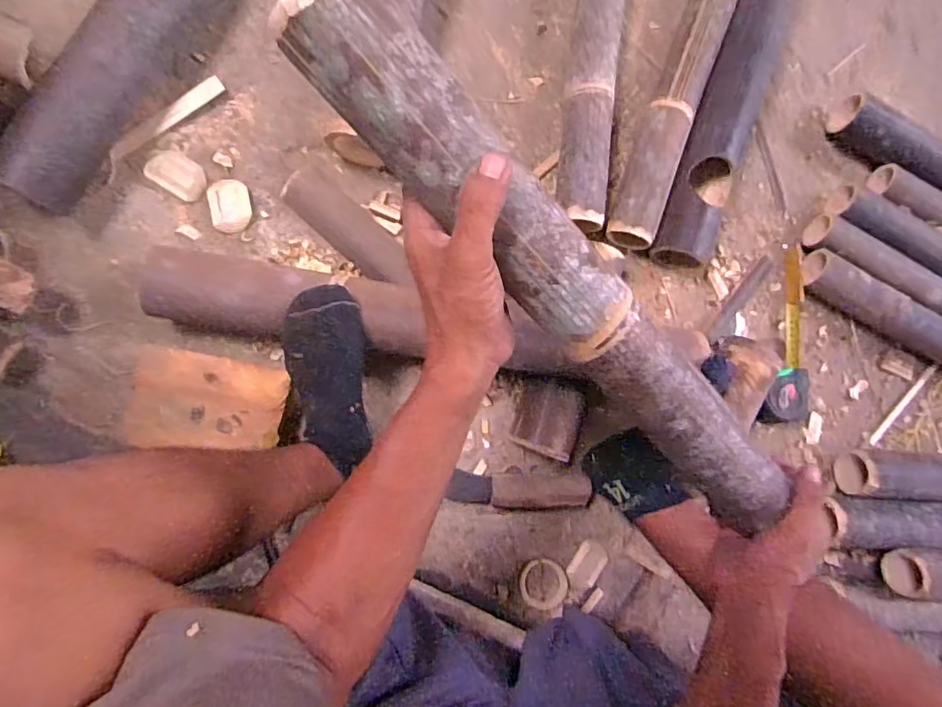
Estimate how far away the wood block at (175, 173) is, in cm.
65.0
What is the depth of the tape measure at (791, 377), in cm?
80.0
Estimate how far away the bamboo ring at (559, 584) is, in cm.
71.9
